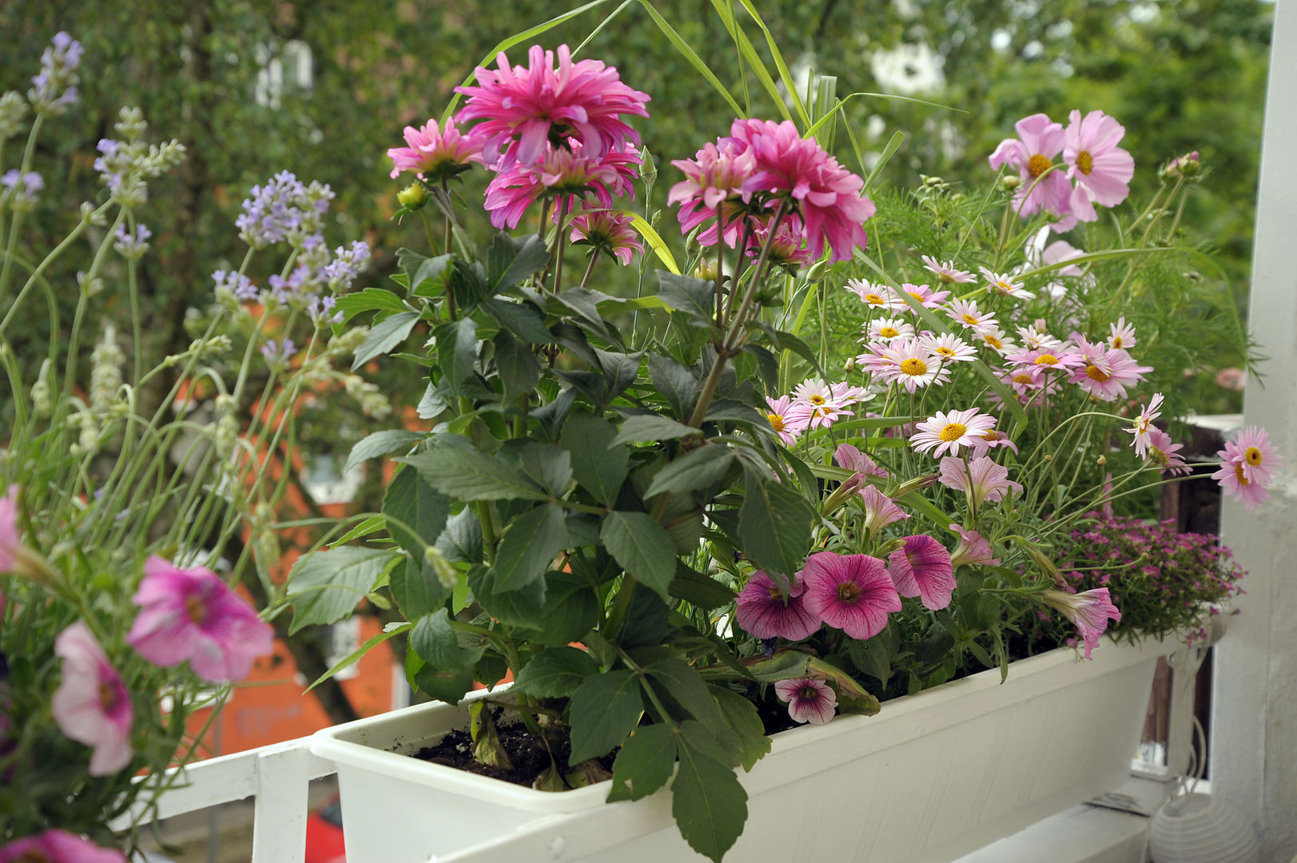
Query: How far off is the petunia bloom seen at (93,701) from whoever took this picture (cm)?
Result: 64.8 centimetres or so.
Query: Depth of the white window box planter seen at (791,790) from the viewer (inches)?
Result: Maybe 37.1 inches.
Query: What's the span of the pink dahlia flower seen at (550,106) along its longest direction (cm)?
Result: It's about 10.4 centimetres long.
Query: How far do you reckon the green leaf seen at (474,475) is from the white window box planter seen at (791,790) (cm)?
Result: Best guess: 29.8 centimetres.
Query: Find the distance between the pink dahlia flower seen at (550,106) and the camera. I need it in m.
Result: It's 0.848 metres away.
